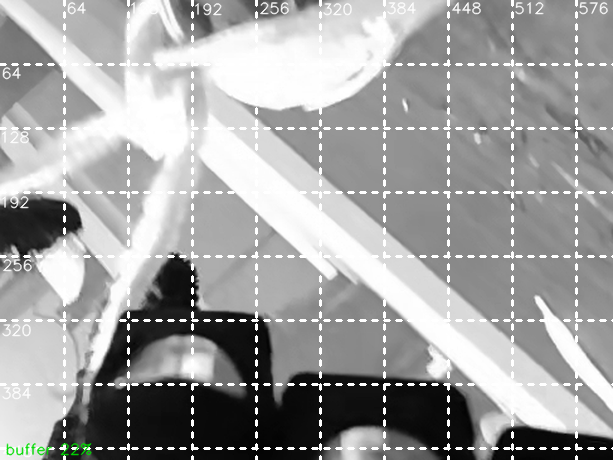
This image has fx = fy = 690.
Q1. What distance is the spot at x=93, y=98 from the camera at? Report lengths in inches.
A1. 24.0 in

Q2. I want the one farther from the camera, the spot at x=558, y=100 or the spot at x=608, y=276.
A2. the spot at x=608, y=276

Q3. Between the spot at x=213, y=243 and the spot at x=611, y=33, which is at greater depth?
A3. the spot at x=213, y=243

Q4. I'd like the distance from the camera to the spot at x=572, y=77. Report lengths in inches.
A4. 7.2 in

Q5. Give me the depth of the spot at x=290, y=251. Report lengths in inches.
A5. 20.6 in

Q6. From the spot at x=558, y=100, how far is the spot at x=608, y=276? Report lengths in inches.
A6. 3.5 in

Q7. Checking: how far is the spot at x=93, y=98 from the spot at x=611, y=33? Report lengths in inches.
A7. 20.6 in

